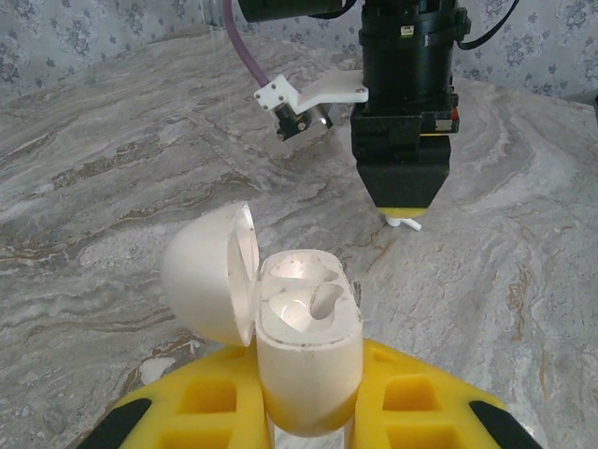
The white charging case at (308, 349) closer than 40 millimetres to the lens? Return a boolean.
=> false
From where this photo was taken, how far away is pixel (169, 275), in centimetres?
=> 6.6 centimetres
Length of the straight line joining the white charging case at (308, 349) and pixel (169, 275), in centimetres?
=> 2.8 centimetres
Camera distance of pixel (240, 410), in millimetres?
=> 61 millimetres
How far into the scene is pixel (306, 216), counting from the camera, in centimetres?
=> 33.7 centimetres
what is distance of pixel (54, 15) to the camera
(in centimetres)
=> 51.1 centimetres
